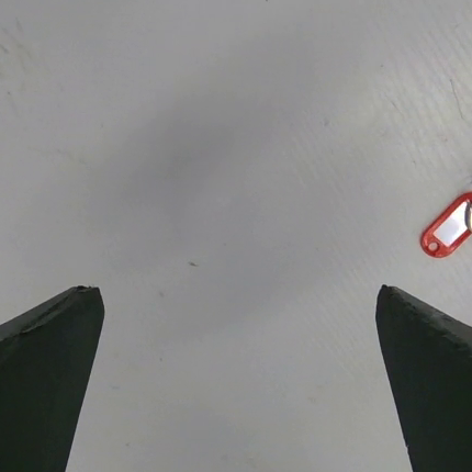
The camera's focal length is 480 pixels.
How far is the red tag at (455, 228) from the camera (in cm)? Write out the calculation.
Physical span ~ 2.3 cm
Edge pixels: (441, 214), (466, 238)
Apparent span = sqrt((466 - 441)**2 + (238 - 214)**2) = 35 px
Distance = focal length * physical span / apparent span = 480 * 2.3 / 35 = 31.5 cm
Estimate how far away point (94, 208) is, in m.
0.357
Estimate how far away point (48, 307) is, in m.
0.119
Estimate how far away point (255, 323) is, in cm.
35.2
